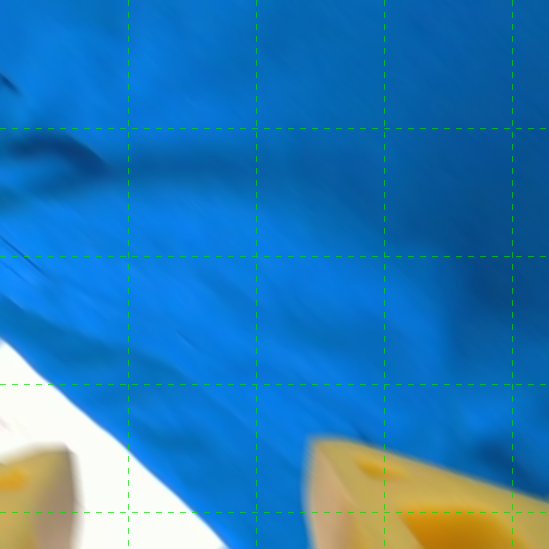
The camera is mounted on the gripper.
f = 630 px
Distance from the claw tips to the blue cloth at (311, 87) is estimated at 99 millimeters.
